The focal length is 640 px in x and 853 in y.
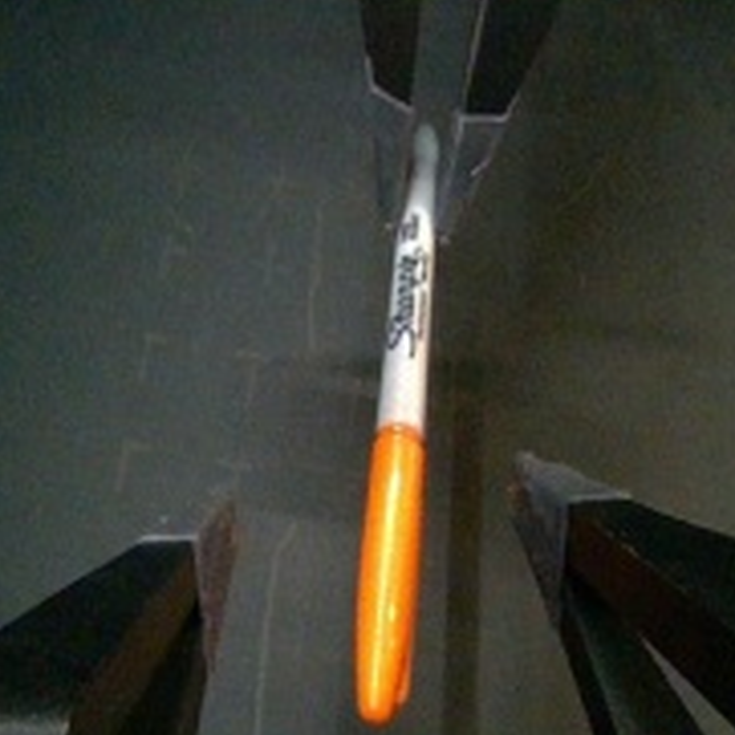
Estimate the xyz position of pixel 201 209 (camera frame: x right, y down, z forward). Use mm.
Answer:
(-82, -58, 315)

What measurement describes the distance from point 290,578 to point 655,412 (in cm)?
17.3

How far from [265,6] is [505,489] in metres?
0.243

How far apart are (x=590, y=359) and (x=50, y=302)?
0.828 ft

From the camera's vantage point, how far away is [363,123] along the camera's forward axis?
33.8cm

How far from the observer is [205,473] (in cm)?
27.0

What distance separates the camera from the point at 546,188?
0.331 metres

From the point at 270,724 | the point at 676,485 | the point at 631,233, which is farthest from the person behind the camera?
the point at 631,233

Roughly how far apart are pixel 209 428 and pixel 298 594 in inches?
2.66

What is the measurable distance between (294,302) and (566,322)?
5.08 inches

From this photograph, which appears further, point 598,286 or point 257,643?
point 598,286

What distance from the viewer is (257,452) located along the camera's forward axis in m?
0.274

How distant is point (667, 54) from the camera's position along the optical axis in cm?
36.7

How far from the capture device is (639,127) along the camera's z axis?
13.68 inches

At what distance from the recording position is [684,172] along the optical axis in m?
0.338

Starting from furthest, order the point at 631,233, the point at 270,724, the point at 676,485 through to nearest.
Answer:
the point at 631,233, the point at 676,485, the point at 270,724

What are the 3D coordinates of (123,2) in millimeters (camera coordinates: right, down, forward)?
(-138, -155, 361)

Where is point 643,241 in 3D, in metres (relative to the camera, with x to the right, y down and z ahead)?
(0.139, -0.047, 0.322)

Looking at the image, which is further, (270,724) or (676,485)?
(676,485)

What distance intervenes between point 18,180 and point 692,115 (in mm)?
356

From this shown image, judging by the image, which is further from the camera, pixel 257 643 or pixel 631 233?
pixel 631 233

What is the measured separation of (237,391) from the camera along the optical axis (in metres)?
0.283

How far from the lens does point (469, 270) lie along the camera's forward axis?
1.022 ft
